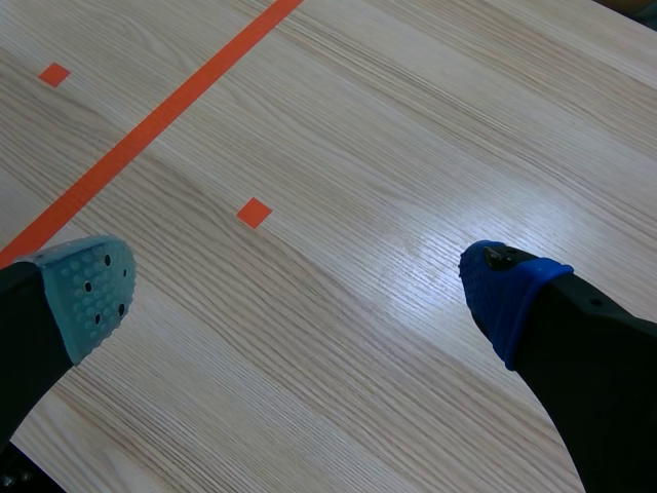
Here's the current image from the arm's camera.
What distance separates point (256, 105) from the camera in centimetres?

about 34.2 centimetres

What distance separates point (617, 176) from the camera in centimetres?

about 34.1 centimetres

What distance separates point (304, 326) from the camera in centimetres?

about 28.0 centimetres

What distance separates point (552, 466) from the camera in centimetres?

about 25.8 centimetres

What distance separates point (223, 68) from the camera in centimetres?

about 35.4 centimetres

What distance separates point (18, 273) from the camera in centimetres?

about 7.9 centimetres

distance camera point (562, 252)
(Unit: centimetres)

about 31.3 centimetres

